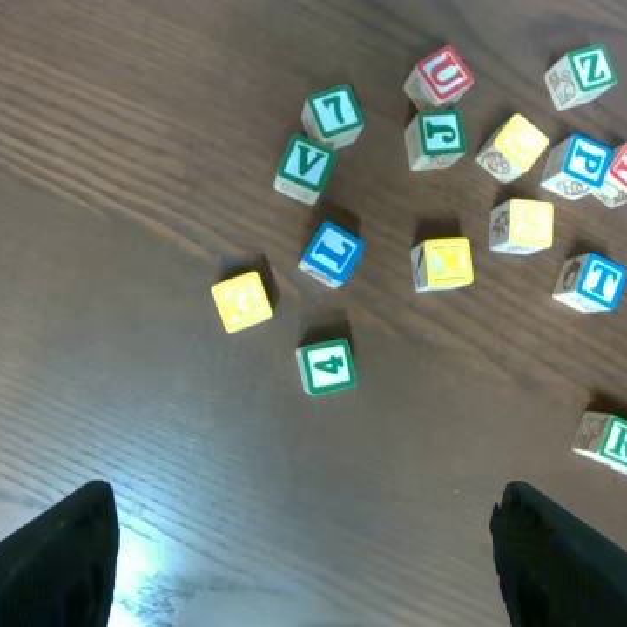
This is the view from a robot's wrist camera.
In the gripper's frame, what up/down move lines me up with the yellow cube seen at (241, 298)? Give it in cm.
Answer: down: 7.1 cm
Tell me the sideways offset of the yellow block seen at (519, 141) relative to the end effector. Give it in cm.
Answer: right: 14.5 cm
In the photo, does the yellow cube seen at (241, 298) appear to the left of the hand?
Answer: yep
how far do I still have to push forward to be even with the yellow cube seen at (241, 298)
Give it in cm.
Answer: 24.4 cm
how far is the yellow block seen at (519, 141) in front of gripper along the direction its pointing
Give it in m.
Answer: 0.317 m
